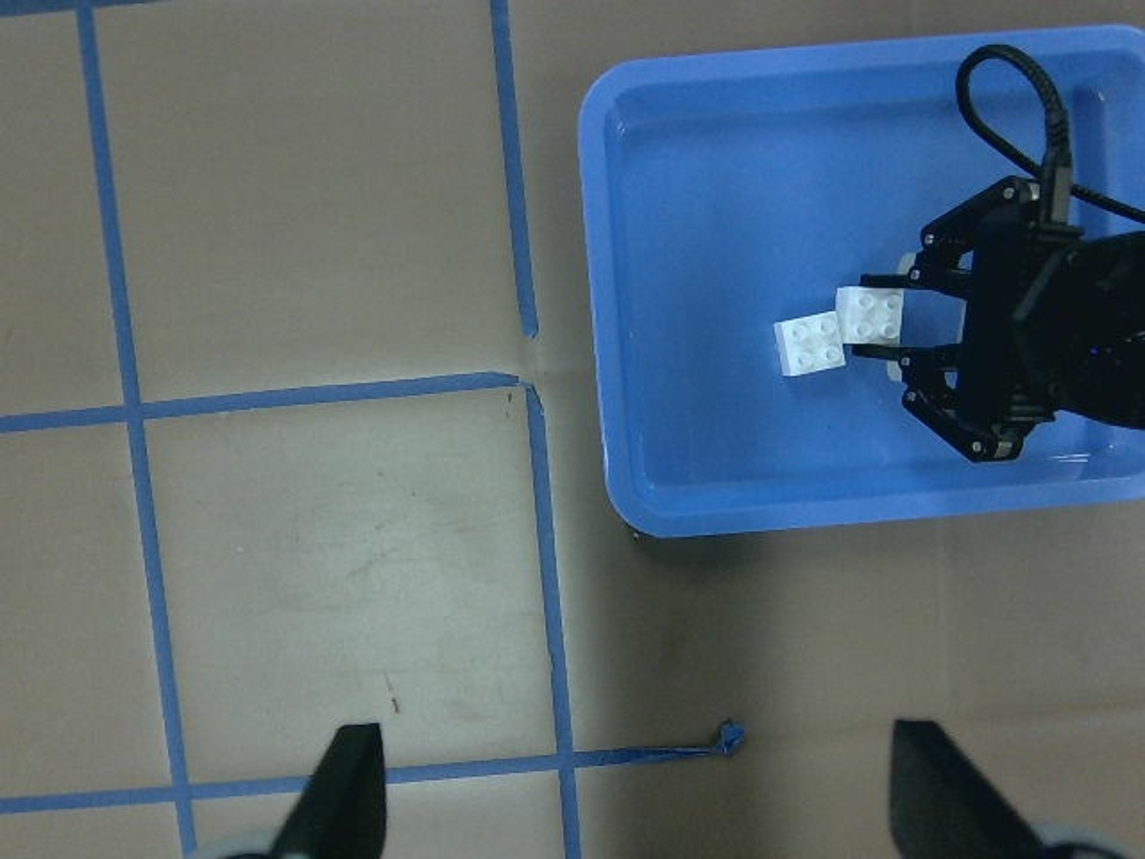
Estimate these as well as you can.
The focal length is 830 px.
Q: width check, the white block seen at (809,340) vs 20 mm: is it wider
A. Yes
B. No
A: A
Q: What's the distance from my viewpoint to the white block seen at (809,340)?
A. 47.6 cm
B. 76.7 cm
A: A
